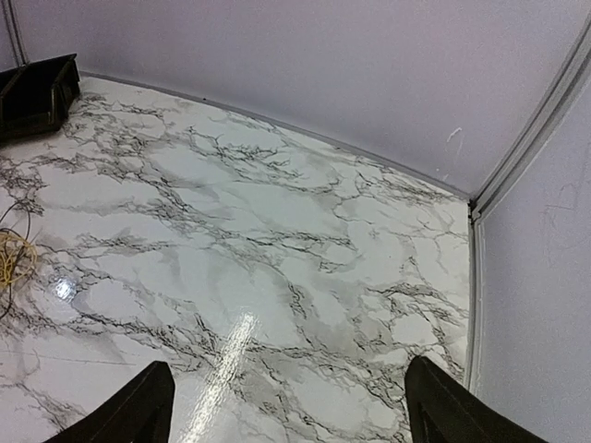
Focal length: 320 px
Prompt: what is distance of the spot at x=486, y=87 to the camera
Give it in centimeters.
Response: about 36.8 centimeters

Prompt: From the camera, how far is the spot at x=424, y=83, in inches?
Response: about 16.0 inches

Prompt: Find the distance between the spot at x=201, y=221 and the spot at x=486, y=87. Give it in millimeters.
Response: about 430 millimeters

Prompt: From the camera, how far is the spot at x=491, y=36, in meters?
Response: about 0.315 meters

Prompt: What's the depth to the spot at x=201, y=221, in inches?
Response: about 14.6 inches

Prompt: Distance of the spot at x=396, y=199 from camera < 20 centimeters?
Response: no

